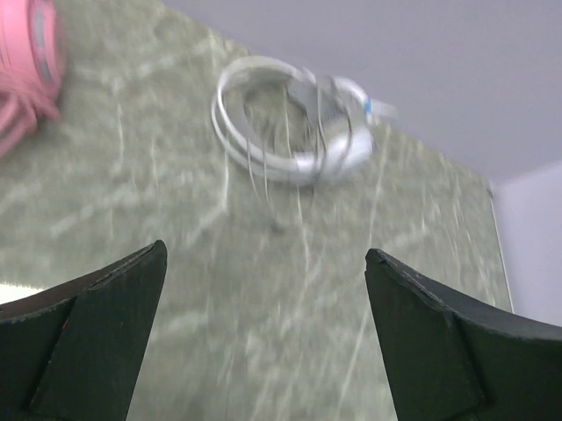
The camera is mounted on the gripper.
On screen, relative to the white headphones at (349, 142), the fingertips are lower.
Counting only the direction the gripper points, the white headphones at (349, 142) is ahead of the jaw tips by 25.7 cm.
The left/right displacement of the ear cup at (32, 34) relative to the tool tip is 19.3 cm left.
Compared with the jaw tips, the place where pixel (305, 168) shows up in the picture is higher.
